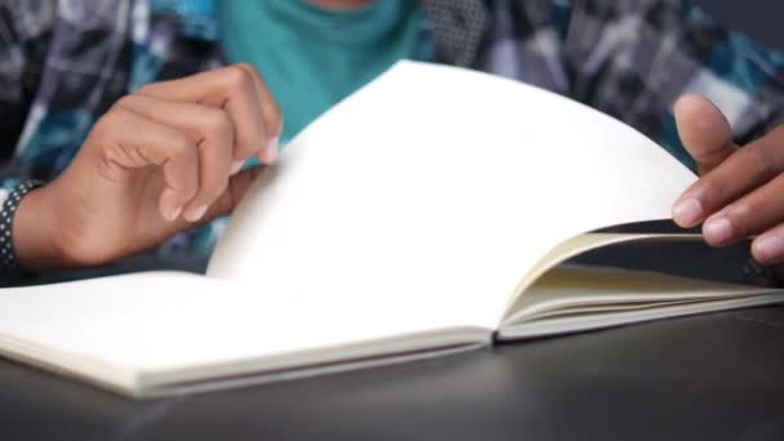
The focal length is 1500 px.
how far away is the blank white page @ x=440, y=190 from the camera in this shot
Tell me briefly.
Depth: 60.2cm.
